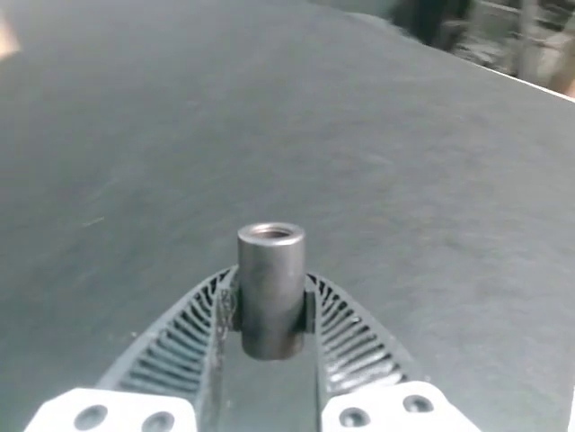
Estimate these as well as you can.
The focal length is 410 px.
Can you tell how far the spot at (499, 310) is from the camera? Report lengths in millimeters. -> 247 mm
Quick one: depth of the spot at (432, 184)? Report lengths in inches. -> 12.0 in
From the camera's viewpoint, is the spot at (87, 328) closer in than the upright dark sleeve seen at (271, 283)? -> No
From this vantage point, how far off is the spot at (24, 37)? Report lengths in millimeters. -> 385 mm
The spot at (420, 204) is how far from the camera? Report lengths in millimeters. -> 294 mm
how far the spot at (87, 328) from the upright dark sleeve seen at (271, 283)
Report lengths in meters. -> 0.158 m
